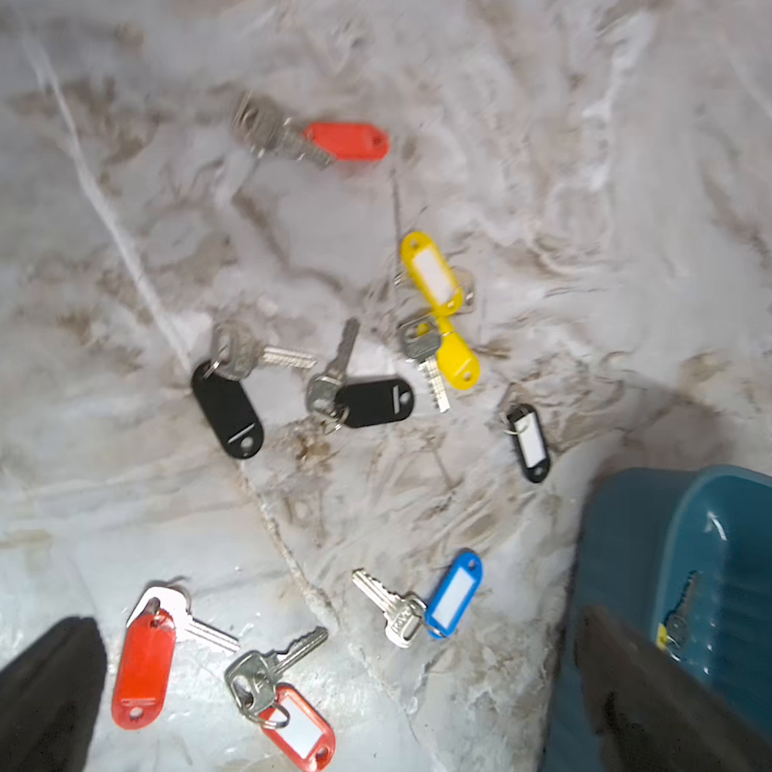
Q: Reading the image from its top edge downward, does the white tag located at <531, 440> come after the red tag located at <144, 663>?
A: no
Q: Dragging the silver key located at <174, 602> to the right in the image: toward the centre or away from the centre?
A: toward the centre
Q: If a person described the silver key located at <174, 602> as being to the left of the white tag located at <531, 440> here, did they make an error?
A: no
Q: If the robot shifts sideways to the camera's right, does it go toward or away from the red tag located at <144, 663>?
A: away from
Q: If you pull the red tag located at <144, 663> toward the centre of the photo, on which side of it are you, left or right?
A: right
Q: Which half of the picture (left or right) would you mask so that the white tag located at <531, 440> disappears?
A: right
